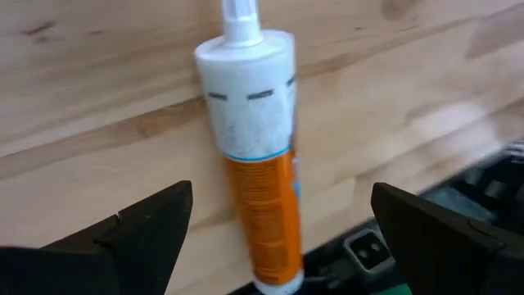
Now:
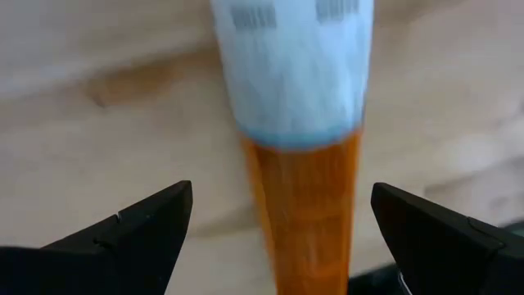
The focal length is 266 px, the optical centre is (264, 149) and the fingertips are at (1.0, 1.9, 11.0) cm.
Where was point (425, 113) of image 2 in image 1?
[352, 125]
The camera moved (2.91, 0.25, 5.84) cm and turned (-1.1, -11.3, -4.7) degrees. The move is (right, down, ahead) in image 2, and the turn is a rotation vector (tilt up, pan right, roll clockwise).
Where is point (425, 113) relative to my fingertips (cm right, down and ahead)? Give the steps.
In image 1: (352, 125)
Lens distortion: small, but the shift is too small to rely on once the turn is undone
Estimated depth ≈ 15.9 cm
Right of the camera = (x - centre x) * depth / focal length = (425 - 264) * 15.9 / 266 = 9.6 cm
Down from the camera = (y - centre y) * depth / focal length = (113 - 149) * 15.9 / 266 = -2.2 cm
Offset = (right, down, depth) - fingertips = (9.6, -2.2, 15.9) - (1.0, 1.9, 11.0) = (8.6, -4.1, 4.9) cm
Between the fingers? no
